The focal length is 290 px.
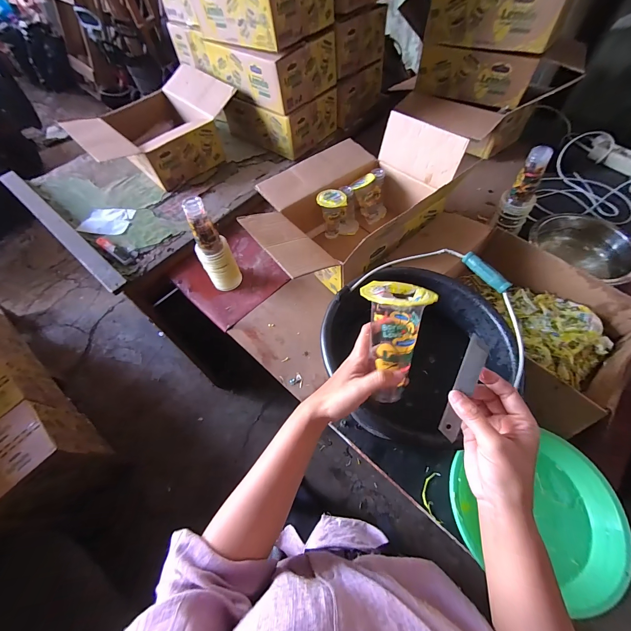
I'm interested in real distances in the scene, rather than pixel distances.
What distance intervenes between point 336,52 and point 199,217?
2.410ft

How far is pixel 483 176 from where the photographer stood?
97.2 cm

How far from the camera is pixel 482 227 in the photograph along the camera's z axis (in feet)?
2.183

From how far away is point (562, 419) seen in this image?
48.5cm

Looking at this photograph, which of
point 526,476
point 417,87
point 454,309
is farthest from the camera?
point 417,87

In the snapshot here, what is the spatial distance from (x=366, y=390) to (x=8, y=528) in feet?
3.579

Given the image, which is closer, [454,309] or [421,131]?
[454,309]

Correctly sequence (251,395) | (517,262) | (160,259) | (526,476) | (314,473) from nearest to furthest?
1. (526,476)
2. (517,262)
3. (160,259)
4. (314,473)
5. (251,395)

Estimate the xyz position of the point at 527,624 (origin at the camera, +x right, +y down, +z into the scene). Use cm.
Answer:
(16.8, 24.6, 23.3)

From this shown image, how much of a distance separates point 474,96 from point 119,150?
110.6cm

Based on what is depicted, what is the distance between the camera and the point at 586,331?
590mm

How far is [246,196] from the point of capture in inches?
36.65

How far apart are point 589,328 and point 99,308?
2023 millimetres

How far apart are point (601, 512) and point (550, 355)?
0.865 ft

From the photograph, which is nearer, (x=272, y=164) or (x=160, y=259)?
(x=160, y=259)

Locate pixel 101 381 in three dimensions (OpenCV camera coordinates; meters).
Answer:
(-1.026, 0.317, 1.408)

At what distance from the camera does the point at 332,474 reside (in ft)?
3.797

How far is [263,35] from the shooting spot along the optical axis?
758 mm

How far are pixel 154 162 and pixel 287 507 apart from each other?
0.978 meters

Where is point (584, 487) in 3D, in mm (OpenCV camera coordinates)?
(424, 271, 463)

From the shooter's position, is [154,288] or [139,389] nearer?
[154,288]

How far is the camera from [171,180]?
940 mm

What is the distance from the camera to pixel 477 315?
458mm
